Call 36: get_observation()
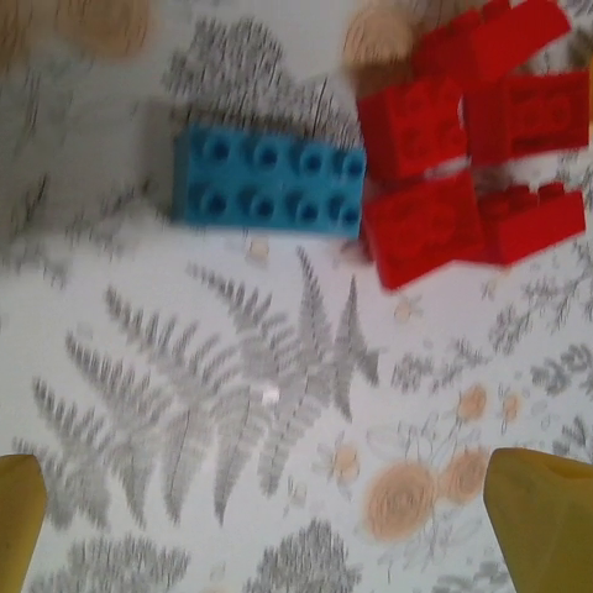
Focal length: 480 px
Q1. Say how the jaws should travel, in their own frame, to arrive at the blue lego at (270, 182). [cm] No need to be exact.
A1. 0 to the right, then 4 up, then 9 forward

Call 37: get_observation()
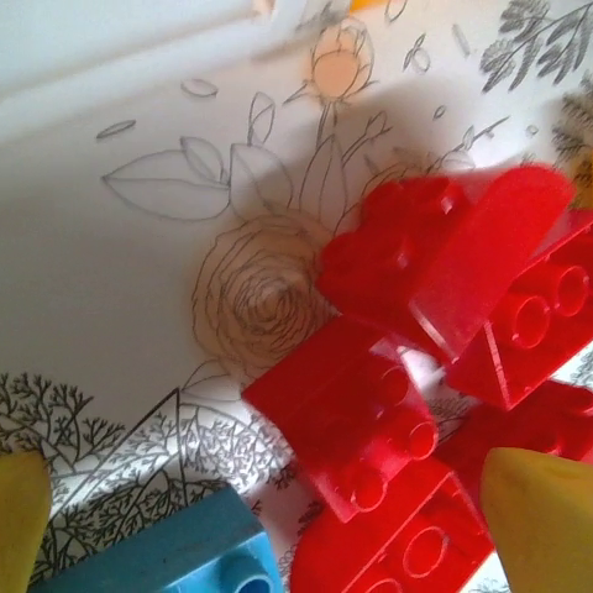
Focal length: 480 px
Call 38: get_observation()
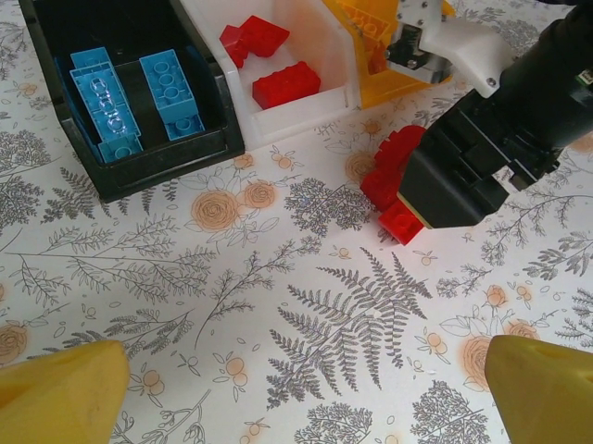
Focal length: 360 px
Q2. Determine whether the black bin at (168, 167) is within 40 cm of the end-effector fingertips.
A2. Yes

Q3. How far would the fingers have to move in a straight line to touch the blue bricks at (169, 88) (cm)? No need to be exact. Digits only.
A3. 28

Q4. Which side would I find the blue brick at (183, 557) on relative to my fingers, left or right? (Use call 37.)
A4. left

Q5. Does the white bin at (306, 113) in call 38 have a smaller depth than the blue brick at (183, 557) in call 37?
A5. No

